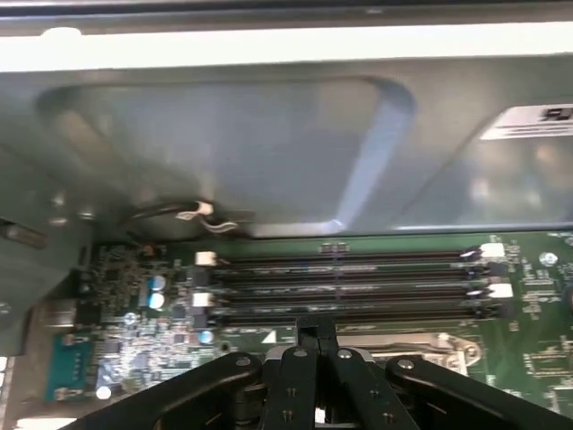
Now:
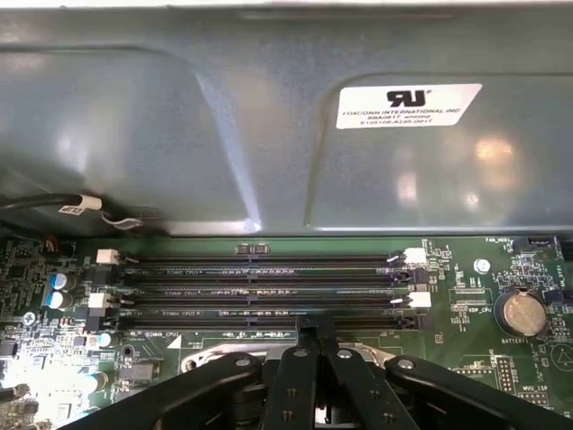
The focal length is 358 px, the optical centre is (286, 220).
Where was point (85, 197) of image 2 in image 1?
[201, 203]
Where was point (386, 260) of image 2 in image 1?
[460, 255]
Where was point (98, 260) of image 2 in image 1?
[198, 262]
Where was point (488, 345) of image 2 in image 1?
[559, 332]
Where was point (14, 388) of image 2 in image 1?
[123, 384]
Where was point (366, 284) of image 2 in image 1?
[443, 278]
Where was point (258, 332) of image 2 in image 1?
[347, 326]
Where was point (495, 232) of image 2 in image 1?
[556, 227]
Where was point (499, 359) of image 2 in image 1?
[571, 345]
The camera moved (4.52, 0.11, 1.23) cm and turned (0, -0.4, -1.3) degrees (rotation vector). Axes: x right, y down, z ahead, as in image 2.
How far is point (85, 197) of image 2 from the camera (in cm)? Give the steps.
Match in image 1: (201, 203)
Lens distortion: small
With the camera's turn undone = (201, 203) rotated by (0, 0.4, 1.3) degrees = (204, 201)
Disparity in x = 204 - 85 = 119 px
Pixels from centre = 204 - 286 = -82 px
Depth = (focal length * move right - pixels from centre * move ahead) / disparity = (358 * 4.52 - (-82) * 1.23) / 119 = (1618.16 - (-100.86)) / 119 = 1719.02 / 119 = 14.4 cm
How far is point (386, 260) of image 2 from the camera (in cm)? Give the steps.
Match in image 1: (460, 255)
Lens distortion: small
With the camera's turn undone = (460, 255) rotated by (0, 0.4, 1.3) degrees = (462, 259)
Disparity in x = 462 - 386 = 76 px
Pixels from centre = 462 - 286 = 176 px
Depth = (focal length * move right - pixels from centre * move ahead) / disparity = (358 * 4.52 - 176 * 1.23) / 76 = (1618.16 - 216.48) / 76 = 1401.68 / 76 = 18.4 cm
